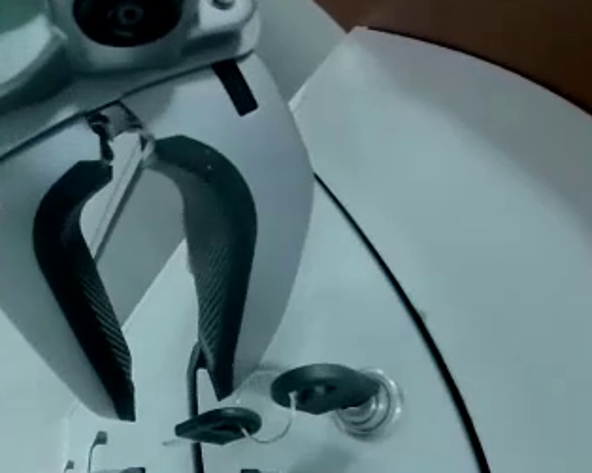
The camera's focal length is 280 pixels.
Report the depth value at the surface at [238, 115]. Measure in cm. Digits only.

10.6

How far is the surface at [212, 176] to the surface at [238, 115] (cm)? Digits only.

2.4

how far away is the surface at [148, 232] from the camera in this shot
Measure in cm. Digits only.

50.9

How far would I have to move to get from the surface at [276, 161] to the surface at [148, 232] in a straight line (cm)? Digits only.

47.6

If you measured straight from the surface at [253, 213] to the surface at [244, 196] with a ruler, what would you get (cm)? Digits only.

0.7

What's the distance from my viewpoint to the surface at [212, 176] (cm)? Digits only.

10.7

